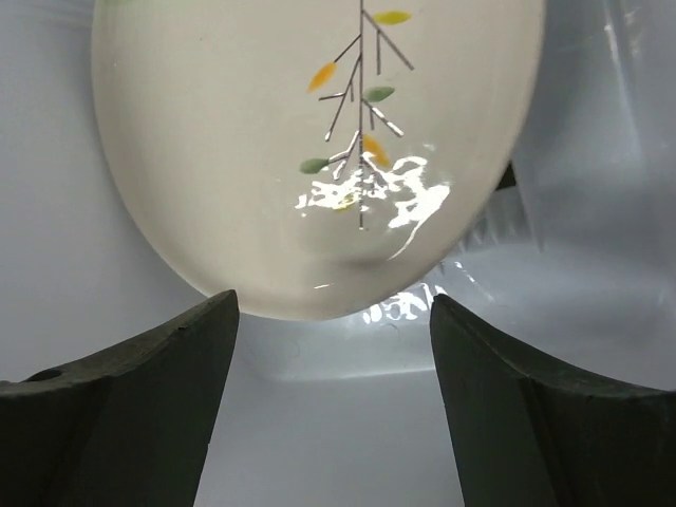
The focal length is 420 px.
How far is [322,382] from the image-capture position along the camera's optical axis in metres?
0.246

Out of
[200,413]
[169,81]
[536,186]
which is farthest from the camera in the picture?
[169,81]

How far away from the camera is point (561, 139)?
6.21 inches

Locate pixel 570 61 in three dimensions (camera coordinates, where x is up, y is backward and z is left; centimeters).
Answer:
(6.9, -15.0, -8.2)

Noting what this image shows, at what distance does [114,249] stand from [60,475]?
196 millimetres

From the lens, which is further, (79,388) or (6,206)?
(6,206)

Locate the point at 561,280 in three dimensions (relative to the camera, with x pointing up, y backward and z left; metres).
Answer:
(-0.013, -0.180, -0.094)

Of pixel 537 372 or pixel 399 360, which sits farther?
pixel 399 360

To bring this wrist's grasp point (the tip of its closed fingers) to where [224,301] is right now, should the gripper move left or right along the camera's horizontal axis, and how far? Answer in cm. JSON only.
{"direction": "left", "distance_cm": 3.4}

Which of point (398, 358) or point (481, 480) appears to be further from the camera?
point (398, 358)

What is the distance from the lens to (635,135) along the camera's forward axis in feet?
0.488

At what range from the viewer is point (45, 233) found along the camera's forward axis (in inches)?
8.42

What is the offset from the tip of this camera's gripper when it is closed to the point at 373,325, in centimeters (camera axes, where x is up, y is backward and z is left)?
(-2.3, -8.2, -2.1)

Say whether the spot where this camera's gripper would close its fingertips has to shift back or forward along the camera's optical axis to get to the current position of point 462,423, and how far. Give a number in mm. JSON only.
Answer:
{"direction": "back", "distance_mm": 42}

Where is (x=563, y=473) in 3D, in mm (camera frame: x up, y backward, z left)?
(-33, -61, -32)

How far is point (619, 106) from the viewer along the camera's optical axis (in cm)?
14.8

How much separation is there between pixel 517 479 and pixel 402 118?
0.120 metres

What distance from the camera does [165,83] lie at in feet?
0.667

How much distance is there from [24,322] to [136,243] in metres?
0.067

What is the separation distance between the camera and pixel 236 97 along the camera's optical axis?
189mm

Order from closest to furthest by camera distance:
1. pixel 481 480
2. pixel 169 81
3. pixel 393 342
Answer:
pixel 481 480 → pixel 169 81 → pixel 393 342

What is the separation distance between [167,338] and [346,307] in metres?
0.089

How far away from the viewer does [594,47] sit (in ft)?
0.478

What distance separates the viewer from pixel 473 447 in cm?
9.7

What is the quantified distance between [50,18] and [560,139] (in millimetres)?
264

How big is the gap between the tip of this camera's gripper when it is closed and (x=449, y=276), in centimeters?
7.8
